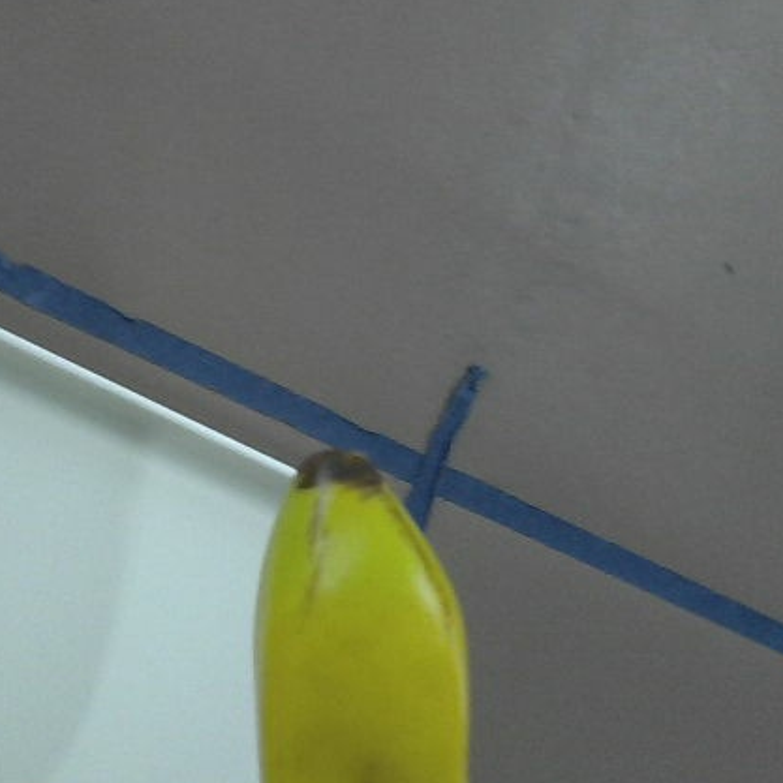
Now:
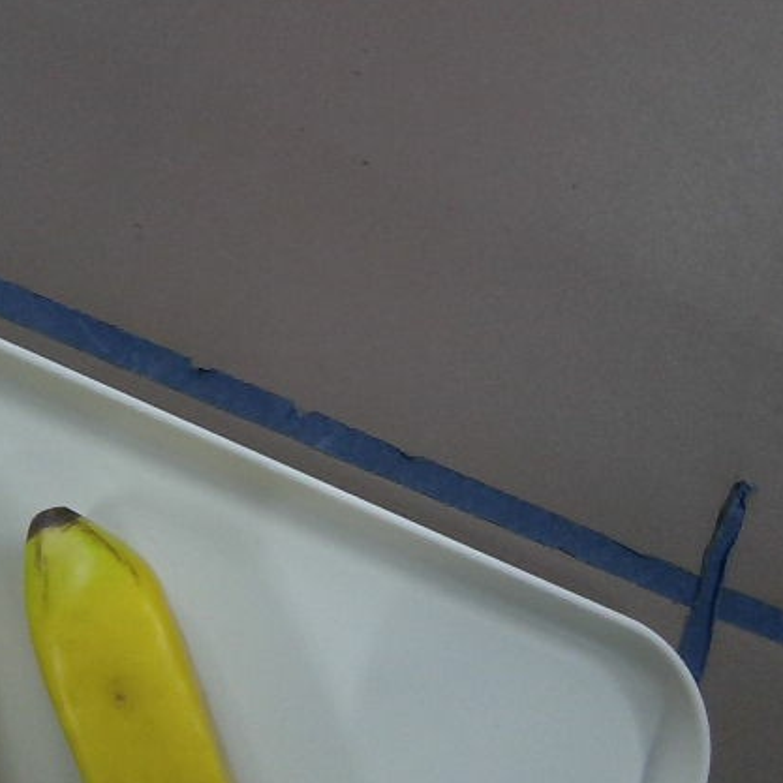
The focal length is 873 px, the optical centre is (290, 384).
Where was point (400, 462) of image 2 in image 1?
[118, 324]
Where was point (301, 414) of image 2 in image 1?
[10, 265]
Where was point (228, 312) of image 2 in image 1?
out of view
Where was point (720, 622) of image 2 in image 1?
[439, 499]
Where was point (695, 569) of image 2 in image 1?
[419, 448]
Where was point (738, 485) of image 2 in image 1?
[471, 368]
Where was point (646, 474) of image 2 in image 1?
[379, 351]
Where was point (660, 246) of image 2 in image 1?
[418, 122]
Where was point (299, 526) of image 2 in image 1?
out of view
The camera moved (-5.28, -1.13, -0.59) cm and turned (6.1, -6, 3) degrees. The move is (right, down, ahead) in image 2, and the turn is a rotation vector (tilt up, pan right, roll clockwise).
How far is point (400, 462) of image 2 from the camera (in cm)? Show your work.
In image 1: (118, 324)
Lens distortion: small
Without the rotation = (118, 324) rotated by (-6.1, 6, -3) degrees = (211, 424)
Disparity in x = 211 - 400 = -189 px
Pixels from centre = 211 - 290 = -79 px
Depth = (focal length * move right - pixels from centre * move ahead) / disparity = (873 * (-5.28) - (-79) * (-0.59)) / (-189) = (-4609.44 - 46.61) / (-189) = -4656.05 / (-189) = 24.6 cm
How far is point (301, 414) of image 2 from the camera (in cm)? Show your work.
In image 1: (10, 265)
Lens distortion: small
Without the rotation = (10, 265) rotated by (-6.1, 6, -3) degrees = (106, 373)
Disparity in x = 106 - 301 = -195 px
Pixels from centre = 106 - 290 = -184 px
Depth = (focal length * move right - pixels from centre * move ahead) / disparity = (873 * (-5.28) - (-184) * (-0.59)) / (-195) = (-4609.44 - 108.56) / (-195) = -4718 / (-195) = 24.2 cm
